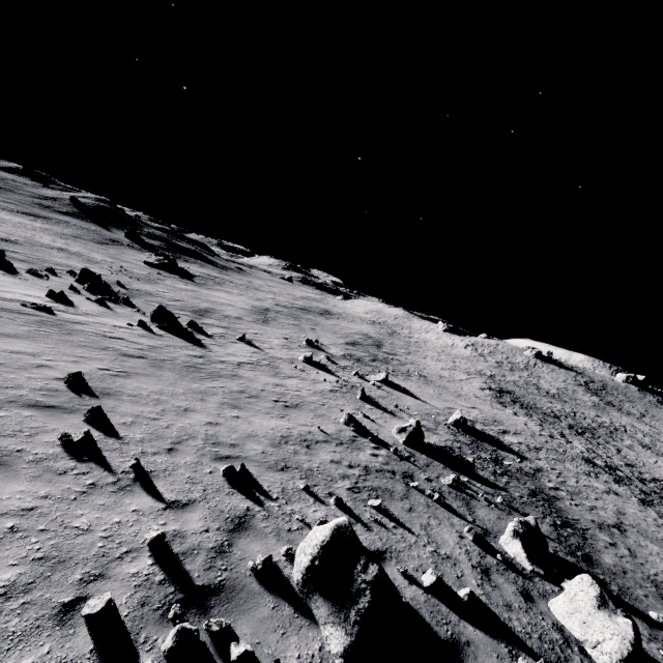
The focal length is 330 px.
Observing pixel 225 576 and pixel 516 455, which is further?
pixel 516 455

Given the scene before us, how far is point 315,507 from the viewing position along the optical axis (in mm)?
7777

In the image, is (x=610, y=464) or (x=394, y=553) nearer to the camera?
(x=394, y=553)

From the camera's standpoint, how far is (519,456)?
20922 mm

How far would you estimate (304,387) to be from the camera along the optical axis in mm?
18719

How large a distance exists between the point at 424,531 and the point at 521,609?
2.44 meters

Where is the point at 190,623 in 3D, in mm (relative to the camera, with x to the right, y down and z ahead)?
(-1726, 3560, 4047)

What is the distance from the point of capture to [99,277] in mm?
27484

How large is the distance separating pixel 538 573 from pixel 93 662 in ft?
34.1

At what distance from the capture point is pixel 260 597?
15.8 feet

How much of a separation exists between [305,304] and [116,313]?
191 ft

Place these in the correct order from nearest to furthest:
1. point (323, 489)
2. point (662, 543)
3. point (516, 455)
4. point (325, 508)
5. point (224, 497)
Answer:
point (224, 497) → point (325, 508) → point (323, 489) → point (662, 543) → point (516, 455)

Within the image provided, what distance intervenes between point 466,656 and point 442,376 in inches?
1543

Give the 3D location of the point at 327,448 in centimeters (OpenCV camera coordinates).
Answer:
(-13, 418, 1188)

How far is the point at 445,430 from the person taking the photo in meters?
20.7

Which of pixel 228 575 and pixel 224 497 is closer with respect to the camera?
pixel 228 575

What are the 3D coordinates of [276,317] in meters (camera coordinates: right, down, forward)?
(-7.57, -1.91, 45.28)

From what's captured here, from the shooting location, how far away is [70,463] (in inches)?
234

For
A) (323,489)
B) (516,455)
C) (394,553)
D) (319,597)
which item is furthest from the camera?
(516,455)

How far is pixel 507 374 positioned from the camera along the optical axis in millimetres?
59188

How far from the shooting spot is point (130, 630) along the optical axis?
3697 mm

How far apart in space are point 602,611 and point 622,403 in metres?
71.1

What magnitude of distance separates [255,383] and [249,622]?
39.6ft
